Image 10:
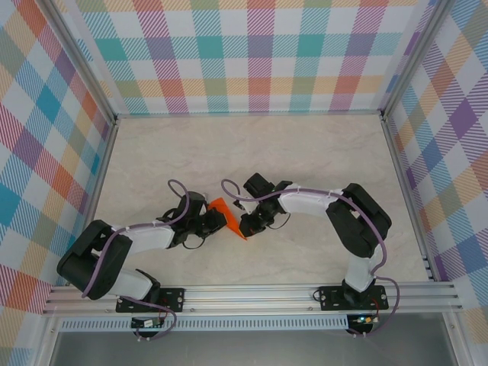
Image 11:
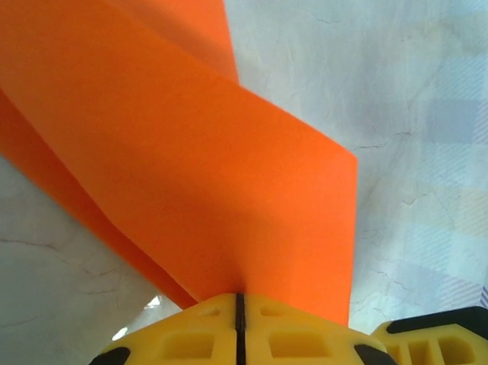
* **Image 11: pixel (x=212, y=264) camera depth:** 8.7 centimeters
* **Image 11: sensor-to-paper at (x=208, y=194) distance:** 8.3 centimeters
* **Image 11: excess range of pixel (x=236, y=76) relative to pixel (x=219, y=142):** 2.1 centimeters
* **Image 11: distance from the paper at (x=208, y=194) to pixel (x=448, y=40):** 24.9 centimeters
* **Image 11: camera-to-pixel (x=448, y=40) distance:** 24.3 centimeters
